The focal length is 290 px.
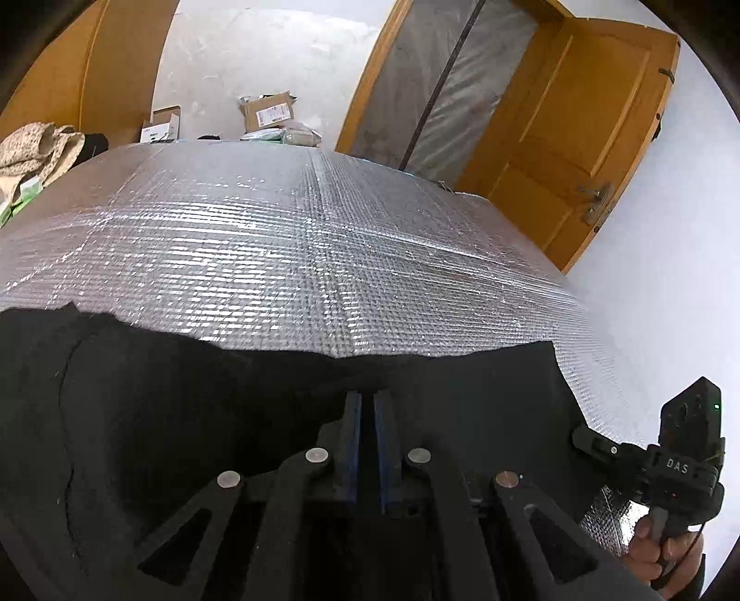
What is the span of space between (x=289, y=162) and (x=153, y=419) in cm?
39.8

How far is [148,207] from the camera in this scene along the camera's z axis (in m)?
0.195

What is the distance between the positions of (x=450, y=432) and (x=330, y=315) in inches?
4.05

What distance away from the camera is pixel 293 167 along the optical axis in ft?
1.152

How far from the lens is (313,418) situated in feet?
0.362

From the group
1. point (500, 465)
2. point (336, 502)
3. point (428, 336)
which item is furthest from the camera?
point (428, 336)

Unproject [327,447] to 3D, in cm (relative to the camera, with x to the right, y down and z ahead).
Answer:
(-1.2, 3.6, 7.7)

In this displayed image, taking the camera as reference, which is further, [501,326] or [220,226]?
[501,326]

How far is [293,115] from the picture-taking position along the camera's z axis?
97.3 cm

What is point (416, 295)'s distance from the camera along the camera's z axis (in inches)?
9.03

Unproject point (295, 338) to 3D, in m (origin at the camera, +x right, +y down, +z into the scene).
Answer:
(-0.041, 0.008, 0.161)

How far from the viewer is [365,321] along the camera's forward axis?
0.189m

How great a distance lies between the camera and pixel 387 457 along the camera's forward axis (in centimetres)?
7.4

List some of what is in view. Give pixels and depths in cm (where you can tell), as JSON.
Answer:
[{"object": "black garment", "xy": [194, 416], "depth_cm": 8.5}, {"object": "wooden door", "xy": [578, 134]}, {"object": "silver quilted table", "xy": [301, 250], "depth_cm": 22.0}]

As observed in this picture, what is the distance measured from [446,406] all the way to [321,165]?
40.4 centimetres

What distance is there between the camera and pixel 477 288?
0.916 ft

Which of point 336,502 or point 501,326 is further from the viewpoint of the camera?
point 501,326

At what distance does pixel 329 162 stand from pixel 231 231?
28.5 centimetres
